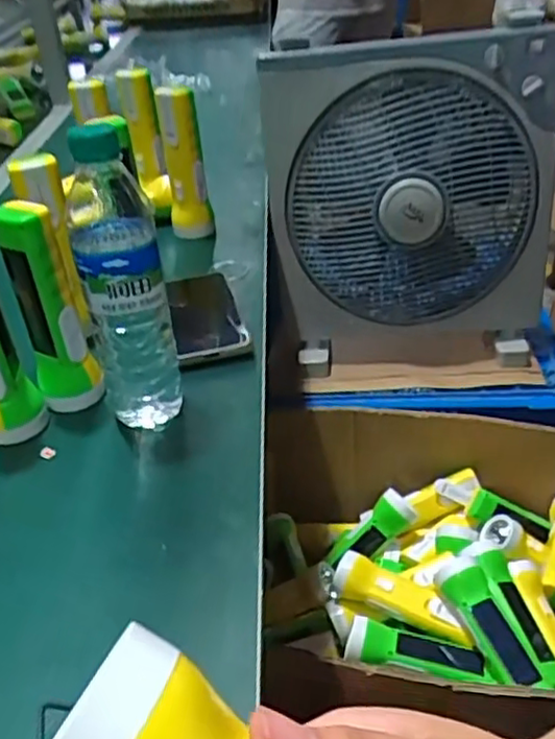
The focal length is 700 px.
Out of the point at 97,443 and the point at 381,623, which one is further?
the point at 381,623

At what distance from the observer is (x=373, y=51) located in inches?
33.62

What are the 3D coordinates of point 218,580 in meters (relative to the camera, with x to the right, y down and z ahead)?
(-0.037, 0.131, 0.430)

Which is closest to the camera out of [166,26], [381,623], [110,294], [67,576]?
[67,576]

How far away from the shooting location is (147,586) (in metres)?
0.433

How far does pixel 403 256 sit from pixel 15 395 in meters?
0.577

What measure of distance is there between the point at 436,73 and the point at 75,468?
635mm

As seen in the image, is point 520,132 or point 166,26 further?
point 166,26

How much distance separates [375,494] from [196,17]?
165.6 centimetres

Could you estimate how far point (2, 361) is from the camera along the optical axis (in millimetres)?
533

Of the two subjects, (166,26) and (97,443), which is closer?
(97,443)

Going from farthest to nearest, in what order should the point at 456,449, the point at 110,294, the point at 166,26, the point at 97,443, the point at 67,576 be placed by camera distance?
1. the point at 166,26
2. the point at 456,449
3. the point at 97,443
4. the point at 110,294
5. the point at 67,576

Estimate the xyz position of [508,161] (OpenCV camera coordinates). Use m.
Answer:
(0.301, -0.270, 0.931)

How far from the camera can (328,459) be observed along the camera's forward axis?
3.287 ft

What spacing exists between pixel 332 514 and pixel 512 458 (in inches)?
10.56

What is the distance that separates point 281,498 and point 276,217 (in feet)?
1.306

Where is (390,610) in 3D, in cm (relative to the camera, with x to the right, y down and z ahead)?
(12.7, 26.9, 76.9)

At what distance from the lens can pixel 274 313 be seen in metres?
1.033

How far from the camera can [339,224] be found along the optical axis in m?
0.955

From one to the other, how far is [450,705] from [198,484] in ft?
1.063

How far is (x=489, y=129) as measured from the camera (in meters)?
0.904

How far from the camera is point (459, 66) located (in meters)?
0.857

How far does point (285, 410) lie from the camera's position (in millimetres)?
974
